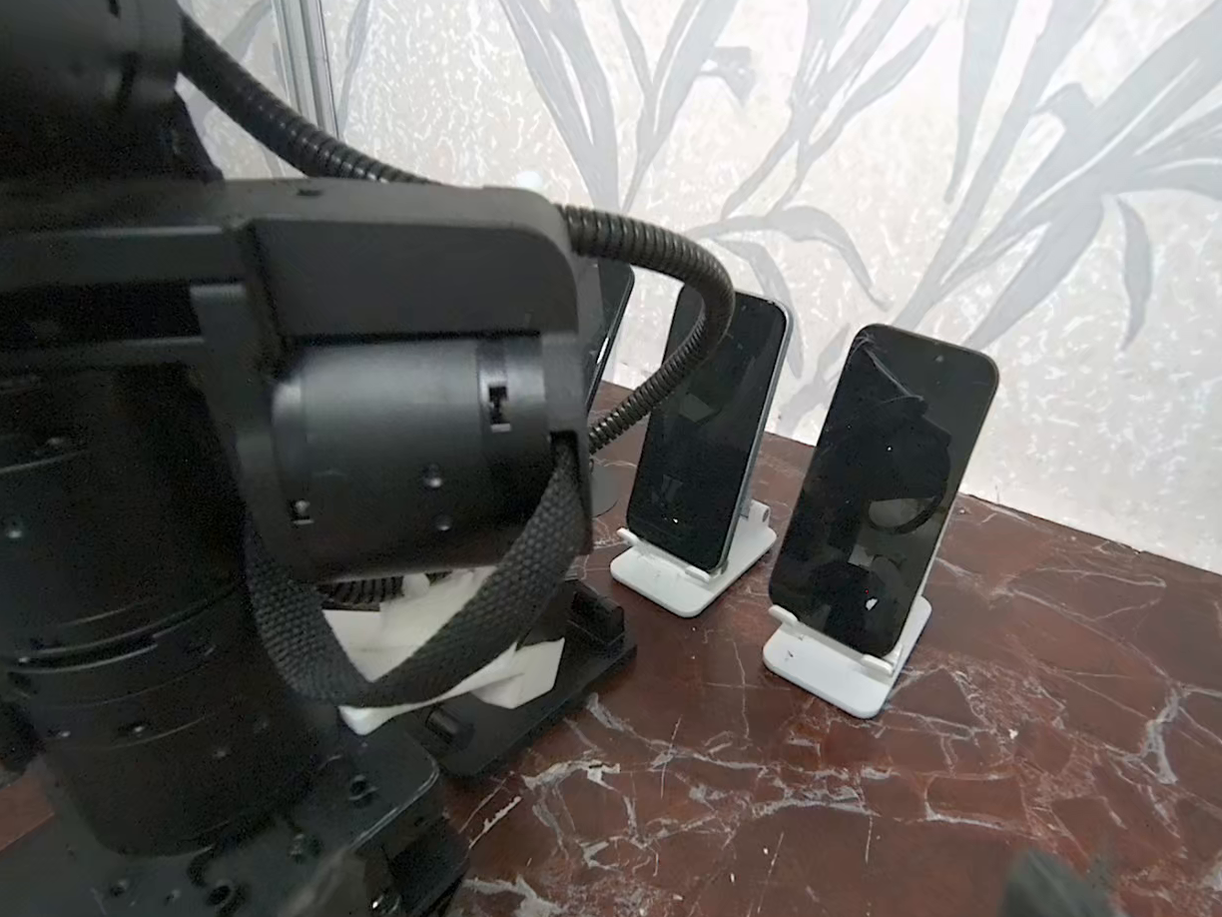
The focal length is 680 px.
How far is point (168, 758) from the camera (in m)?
0.139
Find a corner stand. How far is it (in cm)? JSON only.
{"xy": [844, 675], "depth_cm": 35.5}
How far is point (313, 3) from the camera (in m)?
0.718
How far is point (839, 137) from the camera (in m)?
0.542
